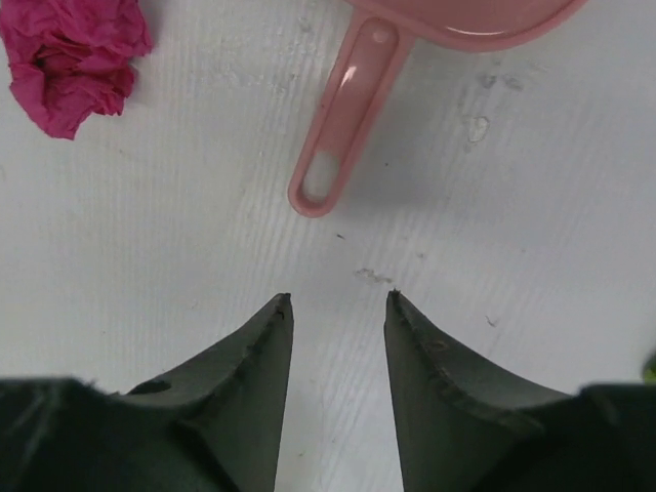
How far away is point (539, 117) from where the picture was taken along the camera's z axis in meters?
0.17

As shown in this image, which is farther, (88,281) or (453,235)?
(88,281)

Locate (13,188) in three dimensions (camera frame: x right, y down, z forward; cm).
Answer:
(-14.4, -2.7, 20.6)

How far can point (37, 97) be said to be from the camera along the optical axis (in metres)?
0.15

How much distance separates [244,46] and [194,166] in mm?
54

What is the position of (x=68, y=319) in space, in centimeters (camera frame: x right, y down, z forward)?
(-13.6, 3.9, 23.5)

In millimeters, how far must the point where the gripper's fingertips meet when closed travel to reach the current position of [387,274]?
57

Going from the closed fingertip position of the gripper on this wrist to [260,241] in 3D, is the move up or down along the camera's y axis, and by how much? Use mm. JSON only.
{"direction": "up", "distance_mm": 21}

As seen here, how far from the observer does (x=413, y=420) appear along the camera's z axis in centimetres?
9.2

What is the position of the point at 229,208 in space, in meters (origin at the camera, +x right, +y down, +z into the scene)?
(-0.043, -0.016, 0.197)

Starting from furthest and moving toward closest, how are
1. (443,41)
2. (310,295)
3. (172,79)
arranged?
(310,295), (172,79), (443,41)

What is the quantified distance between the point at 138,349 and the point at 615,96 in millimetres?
247

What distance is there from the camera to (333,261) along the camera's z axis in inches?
7.94

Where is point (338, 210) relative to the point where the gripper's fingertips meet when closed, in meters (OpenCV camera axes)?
(0.001, -0.034, 0.042)

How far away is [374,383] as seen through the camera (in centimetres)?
22.8

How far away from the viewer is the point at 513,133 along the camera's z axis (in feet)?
0.56

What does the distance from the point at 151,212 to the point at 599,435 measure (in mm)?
200

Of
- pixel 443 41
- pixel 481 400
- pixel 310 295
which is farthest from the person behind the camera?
pixel 310 295

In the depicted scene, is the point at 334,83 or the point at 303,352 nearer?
the point at 334,83

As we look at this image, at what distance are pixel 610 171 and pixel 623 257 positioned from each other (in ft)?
0.13

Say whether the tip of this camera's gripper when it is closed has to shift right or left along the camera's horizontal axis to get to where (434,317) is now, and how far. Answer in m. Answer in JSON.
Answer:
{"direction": "right", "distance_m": 0.047}

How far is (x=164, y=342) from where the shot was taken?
23.4cm

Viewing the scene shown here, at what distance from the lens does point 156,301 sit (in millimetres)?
223

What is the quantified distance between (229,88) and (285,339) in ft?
0.34

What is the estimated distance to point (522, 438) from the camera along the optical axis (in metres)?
0.04

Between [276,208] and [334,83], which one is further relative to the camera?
[276,208]

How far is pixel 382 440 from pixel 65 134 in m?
0.21
